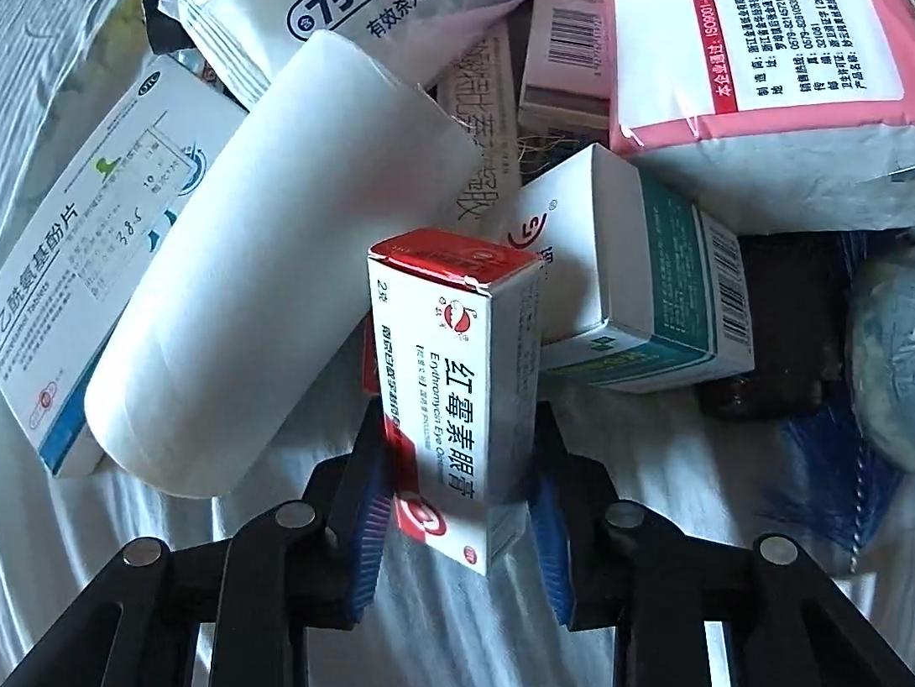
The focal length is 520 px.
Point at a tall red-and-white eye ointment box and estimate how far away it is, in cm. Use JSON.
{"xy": [462, 363], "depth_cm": 8.3}
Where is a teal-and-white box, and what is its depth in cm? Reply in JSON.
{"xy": [639, 279], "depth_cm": 8.7}
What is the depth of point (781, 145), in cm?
8.2
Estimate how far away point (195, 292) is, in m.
0.087
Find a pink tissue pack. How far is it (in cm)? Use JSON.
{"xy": [764, 1], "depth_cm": 8.1}
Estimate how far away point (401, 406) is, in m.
0.095
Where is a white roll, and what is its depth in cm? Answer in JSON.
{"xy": [270, 279], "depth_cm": 8.9}
